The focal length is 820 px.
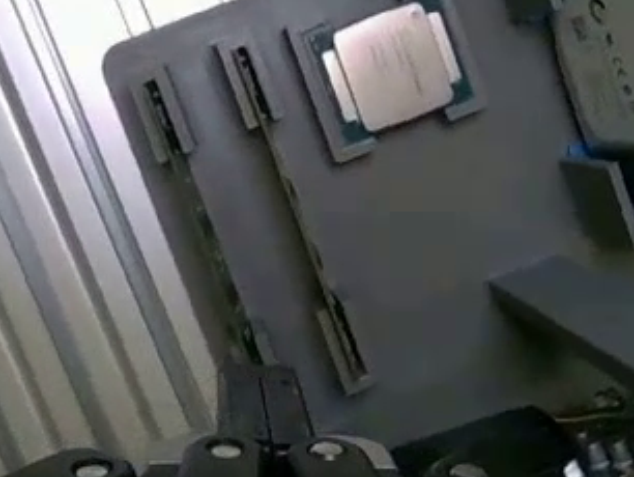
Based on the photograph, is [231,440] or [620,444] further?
[620,444]

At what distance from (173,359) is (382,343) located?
0.285 feet

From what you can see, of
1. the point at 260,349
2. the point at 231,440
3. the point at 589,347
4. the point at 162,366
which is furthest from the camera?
the point at 162,366

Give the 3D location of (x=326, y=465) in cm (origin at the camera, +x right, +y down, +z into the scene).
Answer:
(0.1, 3.0, 11.2)

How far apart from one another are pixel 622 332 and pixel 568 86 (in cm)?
11.5

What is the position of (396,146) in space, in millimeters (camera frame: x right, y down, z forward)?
(31, -38, 337)

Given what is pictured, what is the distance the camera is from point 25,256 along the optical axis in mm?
329

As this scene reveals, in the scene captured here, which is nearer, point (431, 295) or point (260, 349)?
point (260, 349)

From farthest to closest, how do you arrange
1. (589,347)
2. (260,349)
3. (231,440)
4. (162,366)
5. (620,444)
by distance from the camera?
(162,366), (260,349), (620,444), (589,347), (231,440)

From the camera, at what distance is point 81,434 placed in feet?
1.12

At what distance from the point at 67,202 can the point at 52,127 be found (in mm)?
31

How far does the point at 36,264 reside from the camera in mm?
330

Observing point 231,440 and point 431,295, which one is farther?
point 431,295

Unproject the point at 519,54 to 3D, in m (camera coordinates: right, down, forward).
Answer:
(0.081, -0.075, 0.340)

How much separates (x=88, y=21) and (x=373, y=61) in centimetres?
11.6

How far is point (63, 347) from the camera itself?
0.34 meters

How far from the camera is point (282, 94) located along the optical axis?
0.33 m

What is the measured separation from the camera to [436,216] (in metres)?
0.34

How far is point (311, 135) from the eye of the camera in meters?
0.33

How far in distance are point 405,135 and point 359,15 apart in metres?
0.05

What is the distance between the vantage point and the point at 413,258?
345mm

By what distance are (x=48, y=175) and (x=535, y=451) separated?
208mm

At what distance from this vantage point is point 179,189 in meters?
0.33
